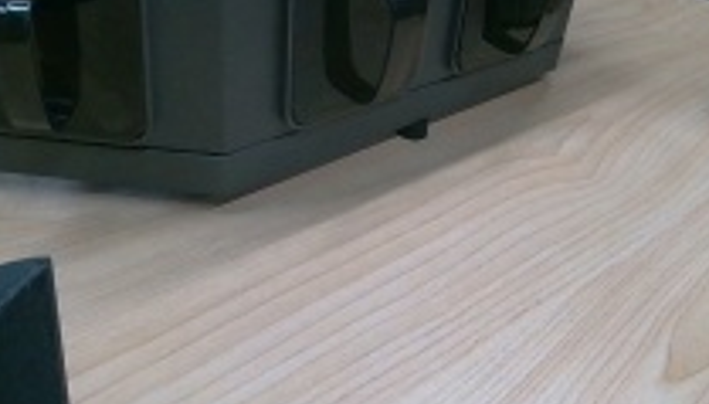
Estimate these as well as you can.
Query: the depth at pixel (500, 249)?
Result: About 0.326 meters.
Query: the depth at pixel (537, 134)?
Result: About 0.424 meters.
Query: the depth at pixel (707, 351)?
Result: About 0.283 meters.
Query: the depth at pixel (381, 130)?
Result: About 0.394 meters.
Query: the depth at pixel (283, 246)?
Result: About 0.312 meters.
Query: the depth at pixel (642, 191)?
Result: About 0.381 meters.
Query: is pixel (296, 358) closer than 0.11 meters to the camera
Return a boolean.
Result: False
